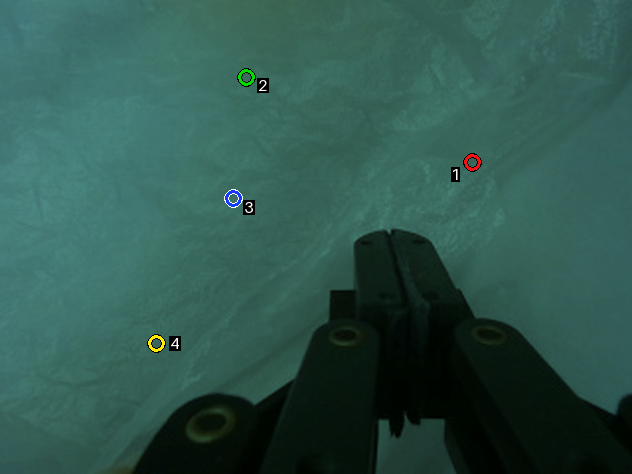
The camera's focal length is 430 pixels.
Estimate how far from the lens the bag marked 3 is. 13.7 centimeters, roughly.
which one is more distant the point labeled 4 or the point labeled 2 Farther: the point labeled 2
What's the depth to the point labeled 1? Approximately 12.4 centimeters.
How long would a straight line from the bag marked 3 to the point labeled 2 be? Close to 4.9 centimeters.
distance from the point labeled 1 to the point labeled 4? 10.5 centimeters
